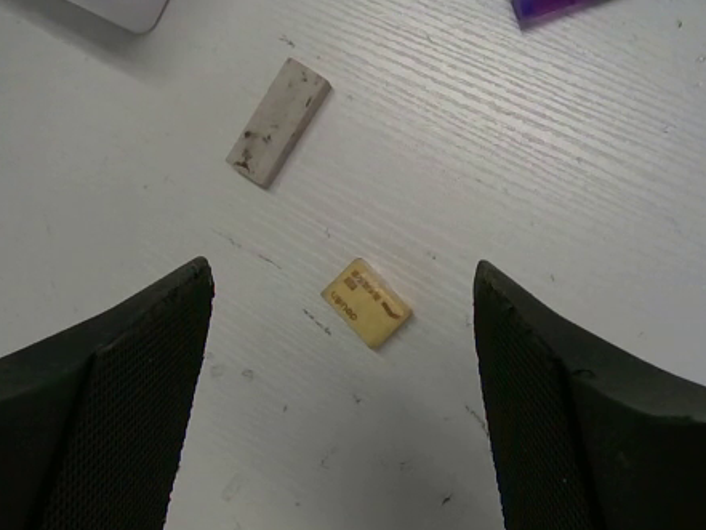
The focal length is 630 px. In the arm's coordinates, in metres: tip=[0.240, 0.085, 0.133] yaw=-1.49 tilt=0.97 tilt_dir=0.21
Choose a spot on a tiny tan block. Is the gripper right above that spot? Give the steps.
Tiny tan block: at (361, 298)
Where the gripper would land: (408, 263)
Error right in the picture ≈ -0.018 m
Error up in the picture ≈ -0.014 m
Picture right, in the arm's axes = (cos(yaw), sin(yaw)) = (cos(-1.49), sin(-1.49)) = (0.081, -0.997)
Picture up, in the arm's axes = (-sin(yaw), cos(yaw)) = (0.997, 0.081)
Move = error right × picture right + error up × picture up = -0.018 × (0.081, -0.997) + (-0.014) × (0.997, 0.081) = (-0.015, 0.017) m
Goal = tip + move = (0.240, 0.085) + (-0.015, 0.017) = (0.225, 0.102) m
Distance to move = √((-0.015)² + 0.017²) = 0.023 m
Lined up (within 0.02 m)? 0.023 ≥ 0.02, so no
